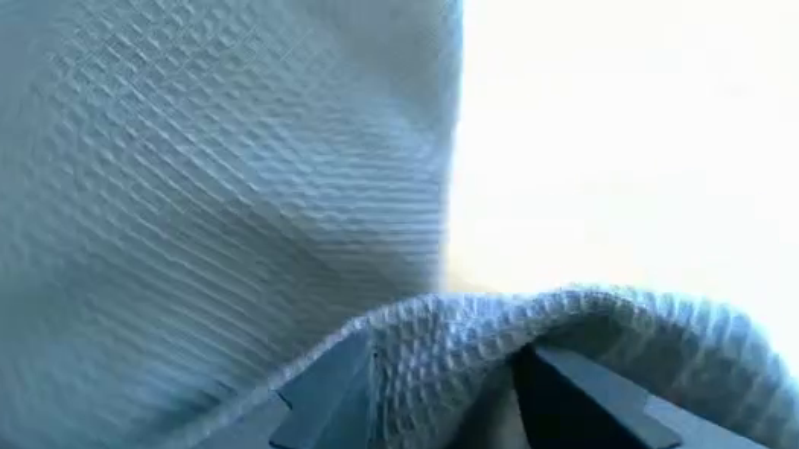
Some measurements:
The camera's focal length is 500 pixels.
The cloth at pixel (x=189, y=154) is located 7.8 cm from the end effector's fingertips.
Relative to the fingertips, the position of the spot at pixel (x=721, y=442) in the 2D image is lower.
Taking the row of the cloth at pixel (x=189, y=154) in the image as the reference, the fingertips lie below it.
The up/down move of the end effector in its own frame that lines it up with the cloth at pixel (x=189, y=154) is 4.2 cm up.
